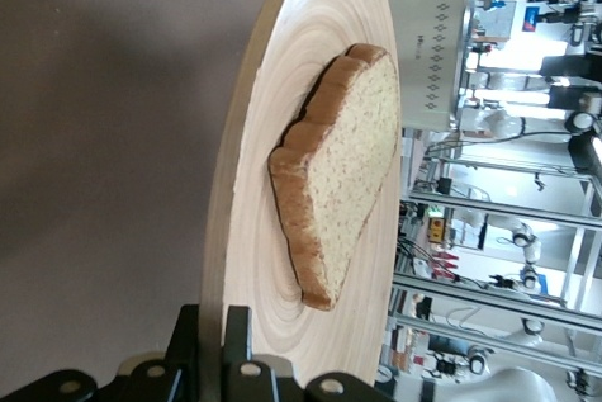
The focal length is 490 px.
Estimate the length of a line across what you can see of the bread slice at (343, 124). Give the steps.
Real size ~ 13.2 cm
Edges: (291, 259), (375, 45)
Size in the image = sqrt((375 - 291)**2 + (259 - 45)**2) = 230 px
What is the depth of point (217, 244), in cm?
13.6
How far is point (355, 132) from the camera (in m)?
0.272
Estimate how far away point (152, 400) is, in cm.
10.4
